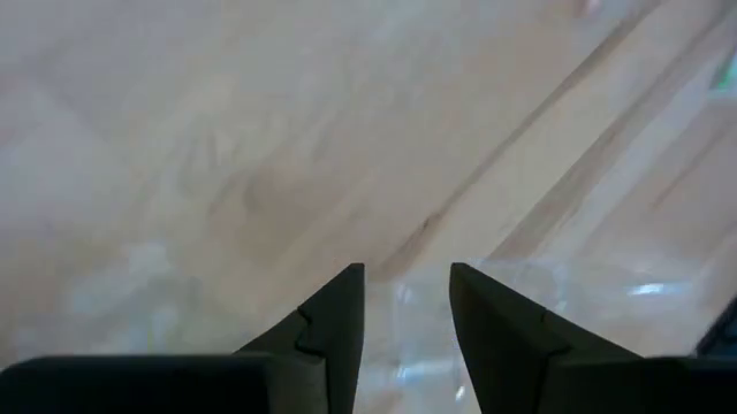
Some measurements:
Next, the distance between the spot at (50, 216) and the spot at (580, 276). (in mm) around 318 millimetres
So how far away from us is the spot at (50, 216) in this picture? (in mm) around 178 millimetres
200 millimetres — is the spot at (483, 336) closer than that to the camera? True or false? true
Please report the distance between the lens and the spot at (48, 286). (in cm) around 17.9 centimetres
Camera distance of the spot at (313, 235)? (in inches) around 8.3 inches
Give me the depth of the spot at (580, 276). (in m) around 0.263 metres
